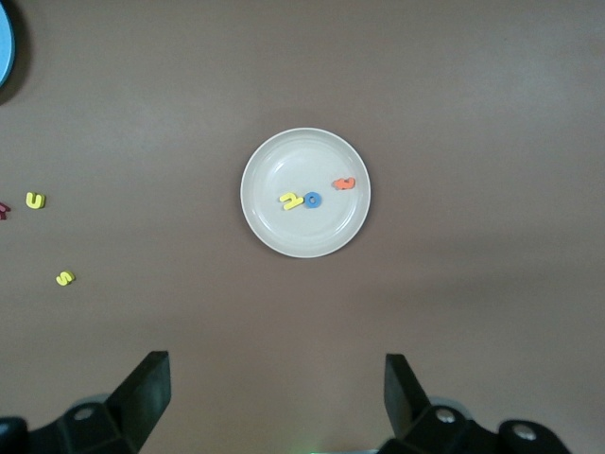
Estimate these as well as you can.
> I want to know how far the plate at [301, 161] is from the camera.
568 millimetres
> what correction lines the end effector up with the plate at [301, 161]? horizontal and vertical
right: 9 millimetres, then up: 116 millimetres
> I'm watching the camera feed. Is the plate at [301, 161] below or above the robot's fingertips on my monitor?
above
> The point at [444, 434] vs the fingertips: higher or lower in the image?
lower
